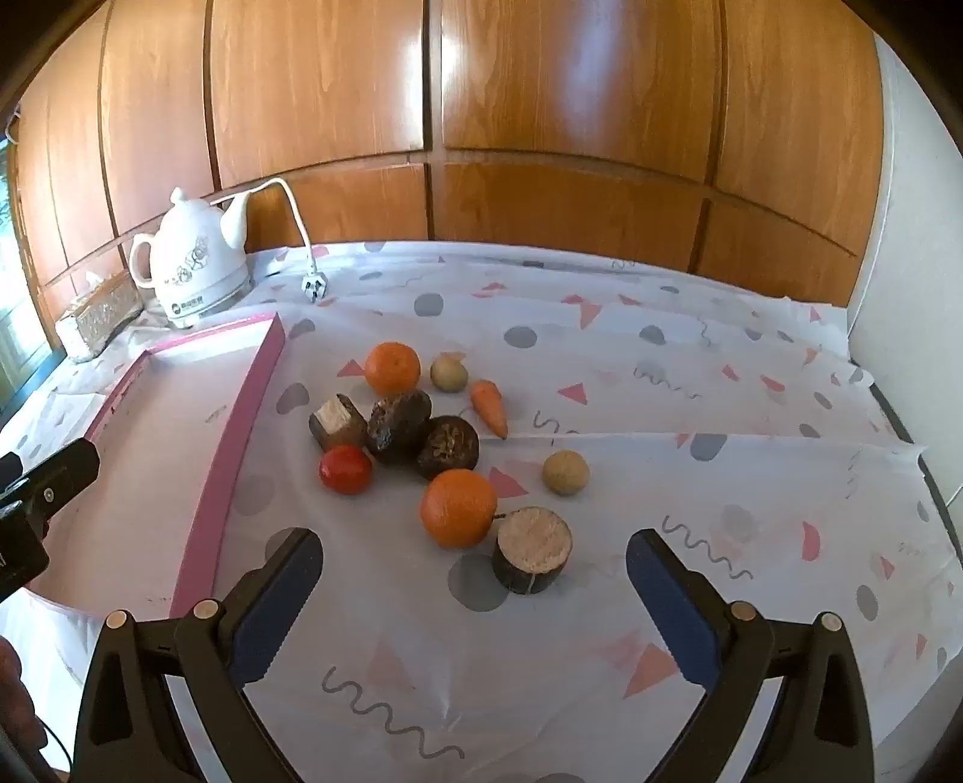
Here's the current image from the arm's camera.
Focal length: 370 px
Input: Set the gripper width for the orange @ (459, 504): how wide is it? A rough figure will do. Reply in plain English.
Output: I'd estimate 34 millimetres.
Input: What's the z-distance of the pink-edged tray from the camera? A rough figure will do. Reply in plain English.
Output: Estimated at 214 millimetres.
Input: Between the pink-edged tray @ (168, 455) and the red tomato @ (346, 466), what's the distance? A rough figure will do. Reply in plain English.
Output: ~166 millimetres
